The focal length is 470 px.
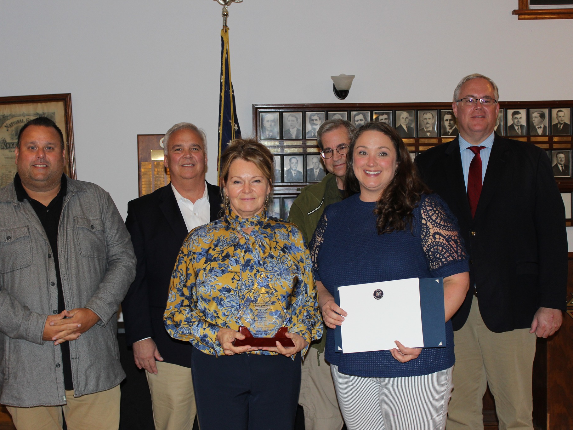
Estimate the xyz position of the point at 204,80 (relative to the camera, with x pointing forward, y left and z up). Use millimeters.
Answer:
(3678, 640, 1050)

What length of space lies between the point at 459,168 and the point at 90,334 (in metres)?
1.93

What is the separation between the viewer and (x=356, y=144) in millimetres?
1866

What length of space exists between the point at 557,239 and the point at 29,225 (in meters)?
2.43

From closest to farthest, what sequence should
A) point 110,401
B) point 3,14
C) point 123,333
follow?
1. point 110,401
2. point 123,333
3. point 3,14

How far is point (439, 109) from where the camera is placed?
12.1 ft

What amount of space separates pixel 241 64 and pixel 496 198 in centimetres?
225

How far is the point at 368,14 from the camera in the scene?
12.0 feet

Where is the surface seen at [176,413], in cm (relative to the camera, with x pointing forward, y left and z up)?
(228, 54, -96)

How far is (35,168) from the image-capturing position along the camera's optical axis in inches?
82.4

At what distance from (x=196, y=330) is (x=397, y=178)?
94cm

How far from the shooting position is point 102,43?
363cm

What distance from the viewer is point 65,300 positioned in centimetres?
209

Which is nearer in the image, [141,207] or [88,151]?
[141,207]

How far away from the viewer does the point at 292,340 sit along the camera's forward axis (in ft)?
5.44

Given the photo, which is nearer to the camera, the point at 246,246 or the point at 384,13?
the point at 246,246

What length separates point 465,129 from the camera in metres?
2.38

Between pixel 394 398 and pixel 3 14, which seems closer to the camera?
pixel 394 398

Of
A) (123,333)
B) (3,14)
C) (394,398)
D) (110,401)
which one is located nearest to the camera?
(394,398)

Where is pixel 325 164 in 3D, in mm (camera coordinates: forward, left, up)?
(2576, -210, 277)

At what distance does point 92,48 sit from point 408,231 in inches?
120

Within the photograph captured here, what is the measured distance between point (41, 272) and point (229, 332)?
996mm

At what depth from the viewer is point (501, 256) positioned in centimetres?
219
